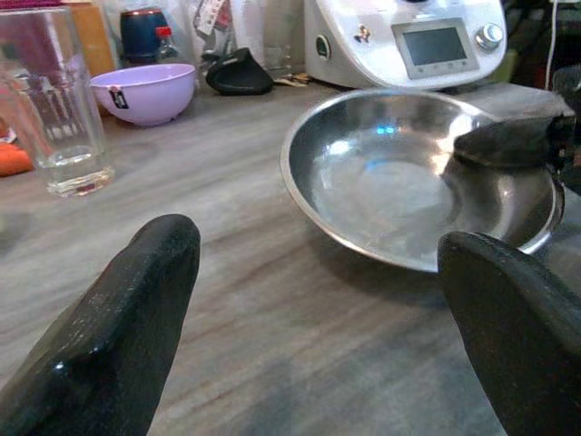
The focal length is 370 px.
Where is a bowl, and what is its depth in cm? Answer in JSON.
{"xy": [372, 172], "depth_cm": 25.5}
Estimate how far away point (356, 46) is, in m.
0.468
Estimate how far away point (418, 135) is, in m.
0.270
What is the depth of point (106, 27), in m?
0.509
